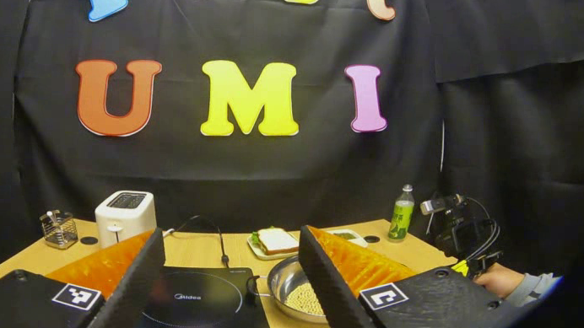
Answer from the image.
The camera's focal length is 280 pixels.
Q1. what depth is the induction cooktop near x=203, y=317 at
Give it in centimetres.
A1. about 36.4 cm

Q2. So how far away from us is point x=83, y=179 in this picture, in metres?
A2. about 0.701 m

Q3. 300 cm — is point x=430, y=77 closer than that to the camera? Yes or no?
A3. yes

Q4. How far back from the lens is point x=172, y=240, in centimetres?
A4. about 71.5 cm

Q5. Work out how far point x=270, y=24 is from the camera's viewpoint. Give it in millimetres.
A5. about 857 mm

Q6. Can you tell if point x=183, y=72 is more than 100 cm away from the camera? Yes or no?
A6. no

